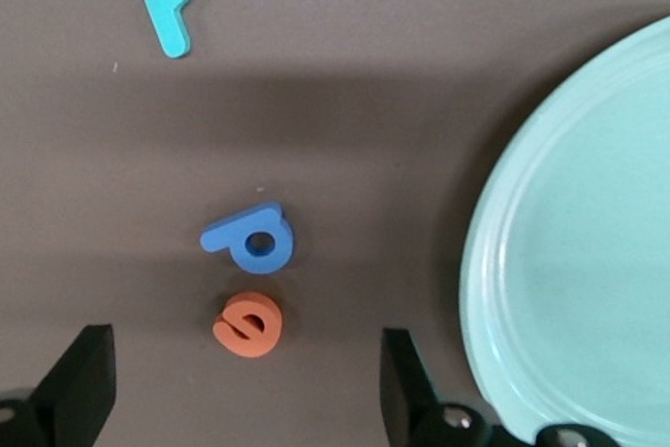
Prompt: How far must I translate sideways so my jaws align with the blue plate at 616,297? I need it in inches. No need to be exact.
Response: Roughly 5 in right for the blue plate at 616,297.

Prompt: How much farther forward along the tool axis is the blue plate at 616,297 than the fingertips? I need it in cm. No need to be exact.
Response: Looks like 6 cm.

